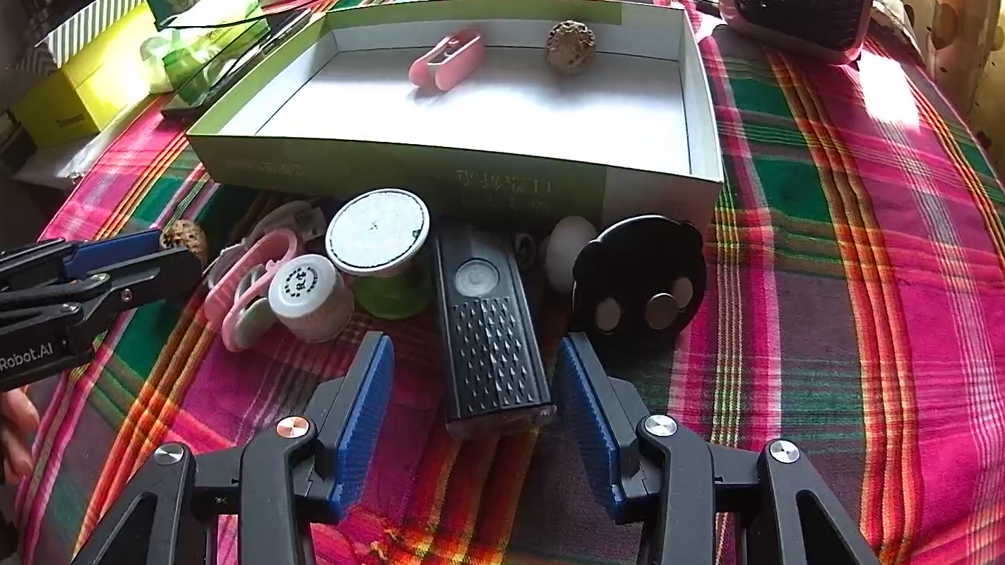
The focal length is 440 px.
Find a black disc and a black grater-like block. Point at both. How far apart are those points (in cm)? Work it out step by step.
Black disc: pixel (640, 280), depth ≈ 11.8 cm
Black grater-like block: pixel (488, 340), depth ≈ 11.2 cm
Offset in the image plane ≈ 4.6 cm
Depth offset = 11.8 − 11.2 = 0.6 cm
Straight-line distance = √(offset in the image plane² + depth offset²) = √(4.6² + 0.6²) = 4.6 cm
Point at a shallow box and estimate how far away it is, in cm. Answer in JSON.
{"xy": [405, 170], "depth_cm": 15.6}
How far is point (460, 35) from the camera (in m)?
0.242
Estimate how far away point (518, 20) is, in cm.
23.8
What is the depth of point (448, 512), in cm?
10.3
